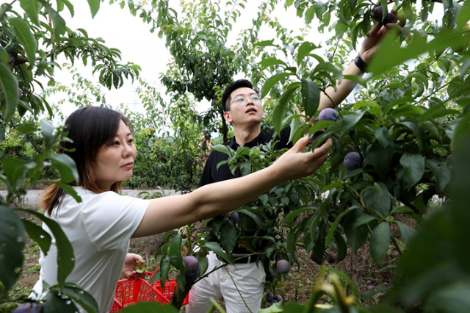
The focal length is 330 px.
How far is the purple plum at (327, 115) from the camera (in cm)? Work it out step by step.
Edge pixels: (318, 115), (338, 115)
Physical span ≈ 4.7 cm
Span in pixels = 338 − 318 = 20 px
Distance = focal length × physical span / span in pixels = 330 × 4.7 / 20 = 77.5 cm
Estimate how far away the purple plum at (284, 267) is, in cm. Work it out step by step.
Edge pixels: (275, 266), (290, 266)
Physical span ≈ 6.4 cm
Span in pixels = 290 − 275 = 15 px
Distance = focal length × physical span / span in pixels = 330 × 6.4 / 15 = 140.8 cm
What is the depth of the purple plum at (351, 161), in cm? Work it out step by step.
Edge pixels: (343, 161), (362, 161)
Physical span ≈ 4.4 cm
Span in pixels = 362 − 343 = 19 px
Distance = focal length × physical span / span in pixels = 330 × 4.4 / 19 = 76.4 cm
